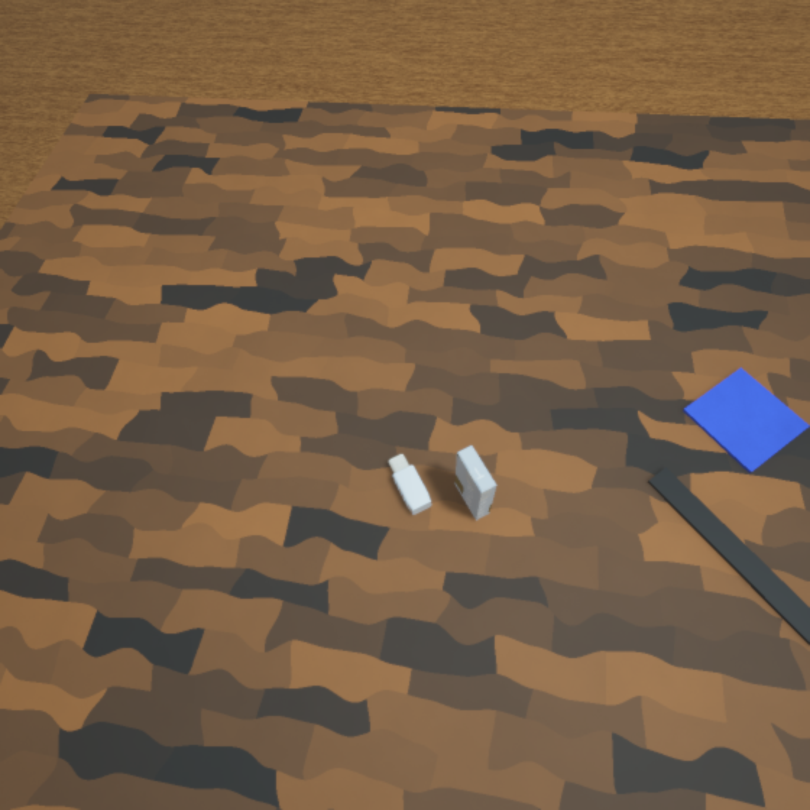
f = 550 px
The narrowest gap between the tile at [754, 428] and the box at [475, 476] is 5.9 inches.
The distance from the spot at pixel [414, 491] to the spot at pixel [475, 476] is 2.1 inches.
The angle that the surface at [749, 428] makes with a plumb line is 90 deg.
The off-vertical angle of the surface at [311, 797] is 90 deg.
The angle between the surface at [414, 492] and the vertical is 89 deg.
